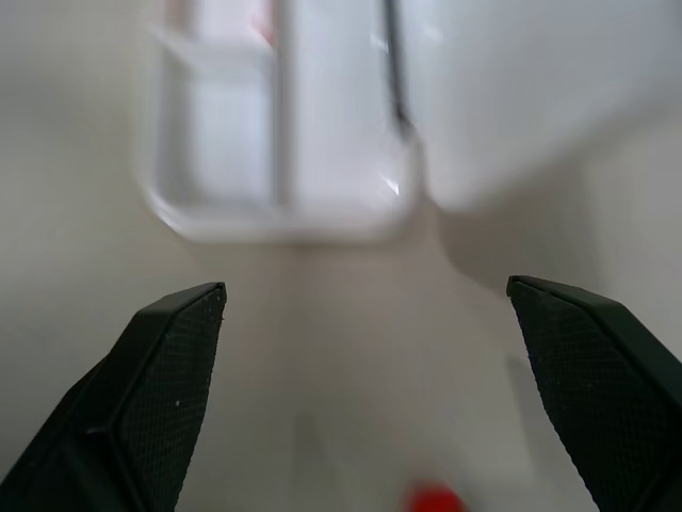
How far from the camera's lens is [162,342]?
0.224ft

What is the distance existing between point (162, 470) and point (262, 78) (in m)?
0.139

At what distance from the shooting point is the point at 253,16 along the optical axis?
16.5cm

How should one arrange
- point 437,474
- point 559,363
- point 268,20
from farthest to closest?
point 268,20, point 437,474, point 559,363

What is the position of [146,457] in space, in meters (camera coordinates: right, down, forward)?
(-0.028, 0.030, 0.062)

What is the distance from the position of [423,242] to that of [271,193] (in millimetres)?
58

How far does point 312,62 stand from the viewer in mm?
163

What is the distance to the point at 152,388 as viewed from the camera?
0.210 ft

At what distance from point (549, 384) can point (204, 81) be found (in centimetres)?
14.9

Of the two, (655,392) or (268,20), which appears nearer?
(655,392)

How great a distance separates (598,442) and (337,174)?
0.114 meters

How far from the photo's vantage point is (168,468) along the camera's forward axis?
0.068 metres

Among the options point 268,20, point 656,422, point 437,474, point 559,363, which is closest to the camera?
point 656,422

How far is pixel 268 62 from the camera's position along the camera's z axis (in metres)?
0.162

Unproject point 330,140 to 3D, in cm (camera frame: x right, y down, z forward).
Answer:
(-0.2, -4.3, 15.8)

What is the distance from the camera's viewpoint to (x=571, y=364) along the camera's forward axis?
3.02 inches

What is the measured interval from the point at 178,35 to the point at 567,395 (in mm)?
171

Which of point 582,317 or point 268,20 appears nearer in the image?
point 582,317

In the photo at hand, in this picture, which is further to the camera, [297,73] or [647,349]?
[297,73]

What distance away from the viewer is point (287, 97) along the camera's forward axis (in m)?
0.160

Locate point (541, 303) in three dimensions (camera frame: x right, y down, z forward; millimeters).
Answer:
(43, 10, 88)

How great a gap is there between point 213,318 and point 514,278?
0.072m

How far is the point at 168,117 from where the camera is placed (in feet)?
0.498
